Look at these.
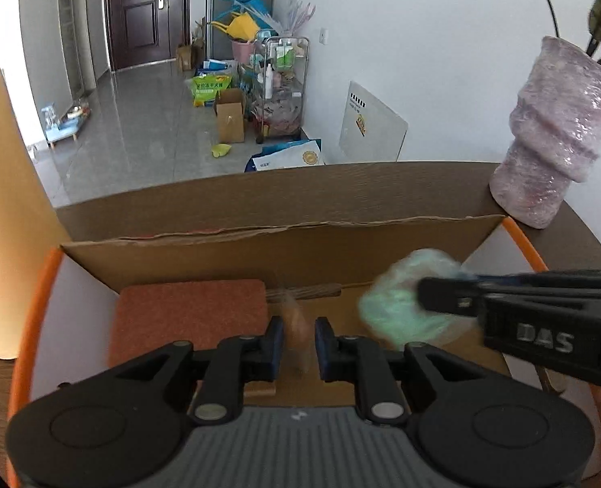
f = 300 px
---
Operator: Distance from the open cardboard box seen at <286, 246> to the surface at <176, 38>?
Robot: roughly 4.393 metres
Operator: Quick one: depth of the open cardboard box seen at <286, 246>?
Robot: roughly 0.181 metres
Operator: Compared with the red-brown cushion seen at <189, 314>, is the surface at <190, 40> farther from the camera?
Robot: yes
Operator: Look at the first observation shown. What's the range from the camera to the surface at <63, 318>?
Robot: roughly 0.132 metres
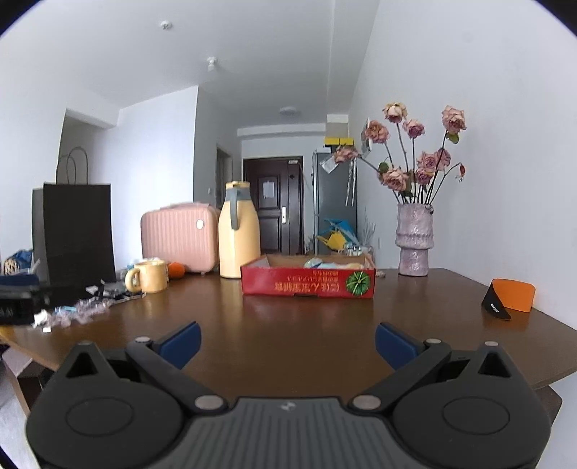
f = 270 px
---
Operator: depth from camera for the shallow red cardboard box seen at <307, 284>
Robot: roughly 0.635 metres
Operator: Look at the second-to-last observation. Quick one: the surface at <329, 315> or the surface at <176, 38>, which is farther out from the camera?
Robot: the surface at <176, 38>
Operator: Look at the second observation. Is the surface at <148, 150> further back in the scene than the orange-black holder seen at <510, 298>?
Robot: yes
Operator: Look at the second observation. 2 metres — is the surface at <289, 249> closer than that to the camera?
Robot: no
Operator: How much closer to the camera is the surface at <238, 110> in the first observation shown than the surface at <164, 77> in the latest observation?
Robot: 0.773 metres
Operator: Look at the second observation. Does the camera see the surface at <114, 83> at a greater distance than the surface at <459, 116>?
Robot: yes
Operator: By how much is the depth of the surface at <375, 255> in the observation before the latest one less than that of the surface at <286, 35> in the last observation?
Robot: 1.667 metres
